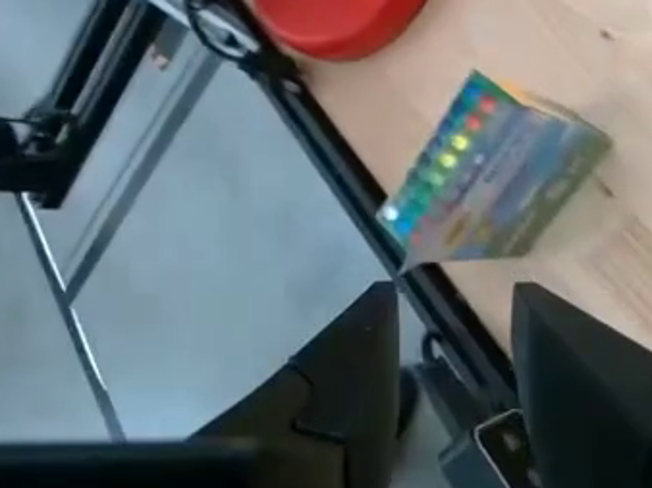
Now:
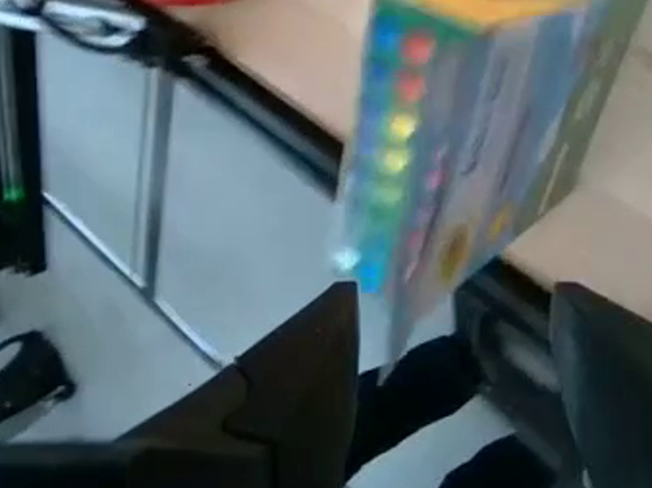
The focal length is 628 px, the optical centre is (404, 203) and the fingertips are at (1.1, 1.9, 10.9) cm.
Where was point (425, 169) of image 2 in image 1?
[465, 167]
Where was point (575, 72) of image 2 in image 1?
[556, 163]
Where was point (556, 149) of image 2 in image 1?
[529, 209]
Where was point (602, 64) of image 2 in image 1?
[572, 171]
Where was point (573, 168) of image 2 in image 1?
[532, 238]
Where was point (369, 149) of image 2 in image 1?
[439, 148]
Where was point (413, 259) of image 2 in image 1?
[437, 220]
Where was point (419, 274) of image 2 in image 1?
[435, 232]
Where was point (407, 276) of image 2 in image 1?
[429, 230]
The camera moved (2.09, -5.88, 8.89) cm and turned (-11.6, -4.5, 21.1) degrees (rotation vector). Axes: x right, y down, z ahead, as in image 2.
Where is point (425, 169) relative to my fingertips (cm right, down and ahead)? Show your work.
Match in image 1: (465, 167)
Lens distortion: small
With the camera's turn undone = (465, 167) rotated by (11.6, 4.5, -21.1) degrees = (476, 8)
Parallax in y = 8 - 169 = -161 px
Pixels from centre = 8 - 203 = -195 px
Depth = (focal length * move down - pixels from centre * move ahead) / parallax = (628 * (-5.88) - (-195) * 8.89) / (-161) = (-3692.64 - (-1733.55)) / (-161) = -1959.09 / (-161) = 12.2 cm
Right of the camera = (x - centre x) * depth / focal length = (425 - 404) * 12.2 / 628 = 0.4 cm
Down from the camera = (y - centre y) * depth / focal length = (169 - 203) * 12.2 / 628 = -0.7 cm
Offset = (right, down, depth) - fingertips = (0.4, -0.7, 12.2) - (1.1, 1.9, 10.9) = (-0.7, -2.6, 1.3) cm
Between the fingers? no
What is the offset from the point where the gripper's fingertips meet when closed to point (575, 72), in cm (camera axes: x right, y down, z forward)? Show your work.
Match in image 1: (556, 163)
Lens distortion: small
With the camera's turn undone = (556, 163) rotated by (11.6, 4.5, -21.1) degrees = (566, -34)
Parallax in y = -34 - 72 = -106 px
Pixels from centre = -34 - 203 = -237 px
Depth = (focal length * move down - pixels from centre * move ahead) / parallax = (628 * (-5.88) - (-237) * 8.89) / (-106) = (-3692.64 - (-2106.93)) / (-106) = -1585.71 / (-106) = 15.0 cm
Right of the camera = (x - centre x) * depth / focal length = (575 - 404) * 15.0 / 628 = 4.1 cm
Down from the camera = (y - centre y) * depth / focal length = (72 - 203) * 15.0 / 628 = -3.1 cm
Offset = (right, down, depth) - fingertips = (4.1, -3.1, 15.0) - (1.1, 1.9, 10.9) = (3.0, -5.0, 4.1) cm
Between the fingers? no
